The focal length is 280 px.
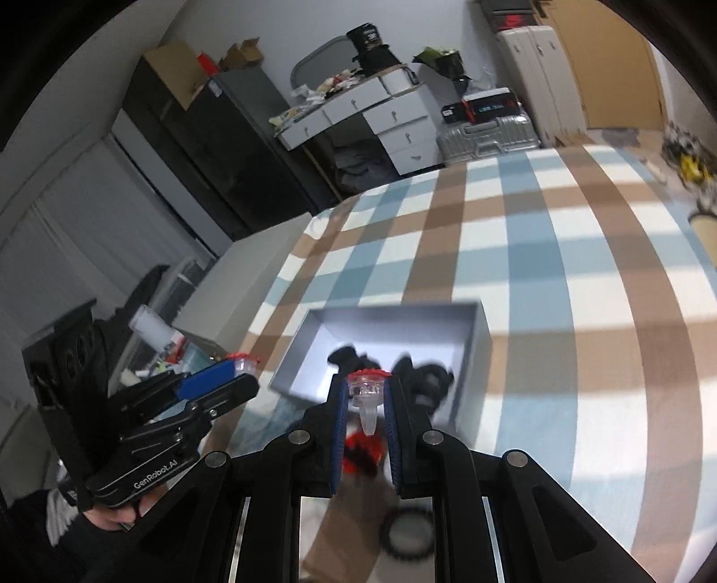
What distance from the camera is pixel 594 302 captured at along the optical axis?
19.1cm

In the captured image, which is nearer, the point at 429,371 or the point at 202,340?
the point at 429,371

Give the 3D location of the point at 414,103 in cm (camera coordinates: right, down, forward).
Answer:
(24.7, -107.4, 111.6)

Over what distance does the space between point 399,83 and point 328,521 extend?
1645 millimetres

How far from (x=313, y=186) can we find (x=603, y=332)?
2002 millimetres

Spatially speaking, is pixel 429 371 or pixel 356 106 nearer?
pixel 429 371

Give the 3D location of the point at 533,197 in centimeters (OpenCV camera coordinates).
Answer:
(23.7, -16.4, 31.9)

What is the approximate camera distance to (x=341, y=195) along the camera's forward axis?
1.899 meters

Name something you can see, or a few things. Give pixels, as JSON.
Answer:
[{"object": "black coil hair tie", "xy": [405, 533]}]

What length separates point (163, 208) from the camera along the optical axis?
2377 mm

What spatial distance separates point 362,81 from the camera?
108.4 cm

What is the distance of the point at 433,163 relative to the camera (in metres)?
1.380

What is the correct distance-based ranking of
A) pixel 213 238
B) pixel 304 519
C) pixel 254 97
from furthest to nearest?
pixel 213 238, pixel 254 97, pixel 304 519

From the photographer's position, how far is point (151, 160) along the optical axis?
1864 millimetres

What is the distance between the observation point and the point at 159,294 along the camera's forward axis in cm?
142.3

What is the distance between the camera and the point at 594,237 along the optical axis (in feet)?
0.740

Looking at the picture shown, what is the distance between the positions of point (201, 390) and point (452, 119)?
4.628 ft

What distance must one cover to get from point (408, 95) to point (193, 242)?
2.828 m
